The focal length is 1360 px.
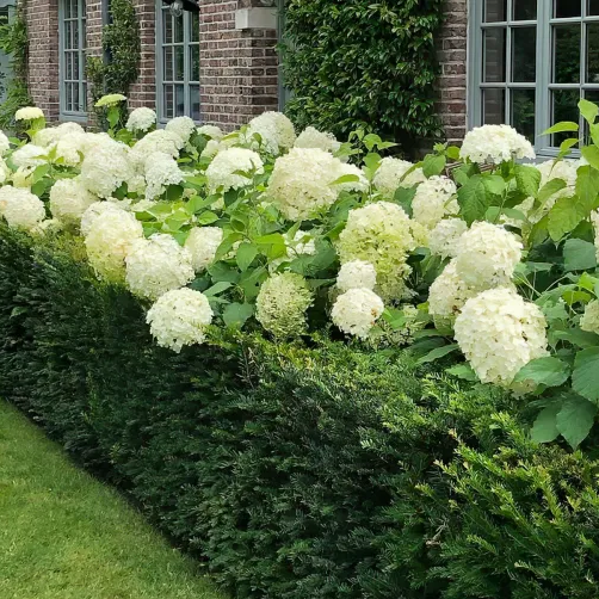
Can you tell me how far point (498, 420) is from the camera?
3162 mm

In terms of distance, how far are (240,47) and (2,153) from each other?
112 inches

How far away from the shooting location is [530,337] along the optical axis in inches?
127

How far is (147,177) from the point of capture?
6.31 metres

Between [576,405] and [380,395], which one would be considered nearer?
[576,405]

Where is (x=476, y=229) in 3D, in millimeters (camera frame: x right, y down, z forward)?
(486, -191, 3699)

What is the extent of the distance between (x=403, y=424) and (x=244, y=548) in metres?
1.36

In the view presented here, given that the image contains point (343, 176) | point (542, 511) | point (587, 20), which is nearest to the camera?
point (542, 511)

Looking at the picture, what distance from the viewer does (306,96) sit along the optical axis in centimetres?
948

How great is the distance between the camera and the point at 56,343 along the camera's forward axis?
6635 millimetres

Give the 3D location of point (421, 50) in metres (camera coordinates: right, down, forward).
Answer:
(0.77, -1.58, 8.51)

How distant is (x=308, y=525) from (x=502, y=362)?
1.17 metres

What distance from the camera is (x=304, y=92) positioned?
957 cm

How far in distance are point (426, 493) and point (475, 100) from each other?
17.4ft

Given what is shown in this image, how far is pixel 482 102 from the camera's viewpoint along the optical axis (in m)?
8.31

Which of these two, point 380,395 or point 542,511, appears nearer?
point 542,511

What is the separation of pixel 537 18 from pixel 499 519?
16.8 feet

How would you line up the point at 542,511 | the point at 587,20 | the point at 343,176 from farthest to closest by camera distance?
1. the point at 587,20
2. the point at 343,176
3. the point at 542,511

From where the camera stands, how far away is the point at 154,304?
475cm

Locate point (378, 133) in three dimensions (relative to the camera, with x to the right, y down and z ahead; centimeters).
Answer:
(52, -109, 888)

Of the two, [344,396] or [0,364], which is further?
[0,364]

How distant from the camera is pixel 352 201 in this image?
4956 mm

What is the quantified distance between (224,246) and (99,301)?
1.06 meters
